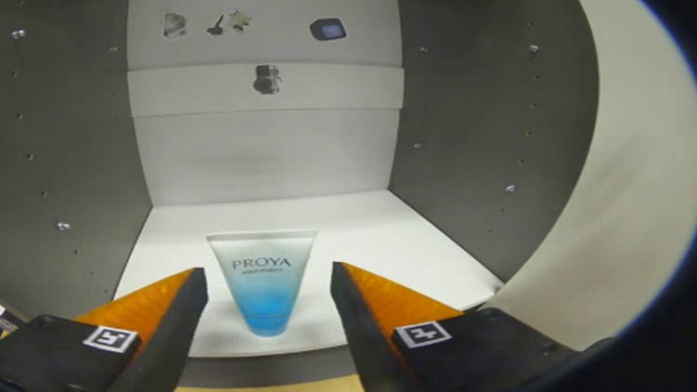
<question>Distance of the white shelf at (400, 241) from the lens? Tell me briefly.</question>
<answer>The distance between the lens and the white shelf at (400, 241) is 0.353 meters.</answer>
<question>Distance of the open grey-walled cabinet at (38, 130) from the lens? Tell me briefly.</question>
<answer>The distance between the lens and the open grey-walled cabinet at (38, 130) is 0.112 meters.</answer>
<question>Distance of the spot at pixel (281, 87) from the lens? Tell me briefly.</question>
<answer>The distance between the lens and the spot at pixel (281, 87) is 0.354 meters.</answer>
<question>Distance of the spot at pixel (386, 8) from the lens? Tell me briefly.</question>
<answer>The distance between the lens and the spot at pixel (386, 8) is 0.352 meters.</answer>
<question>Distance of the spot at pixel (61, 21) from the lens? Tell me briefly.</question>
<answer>The distance between the lens and the spot at pixel (61, 21) is 0.109 meters.</answer>
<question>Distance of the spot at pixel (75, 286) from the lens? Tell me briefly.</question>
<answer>The distance between the lens and the spot at pixel (75, 286) is 0.146 meters.</answer>
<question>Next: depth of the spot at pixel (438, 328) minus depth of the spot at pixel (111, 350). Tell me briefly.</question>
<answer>Depth-wise, the spot at pixel (438, 328) exceeds the spot at pixel (111, 350) by 0.034 meters.</answer>
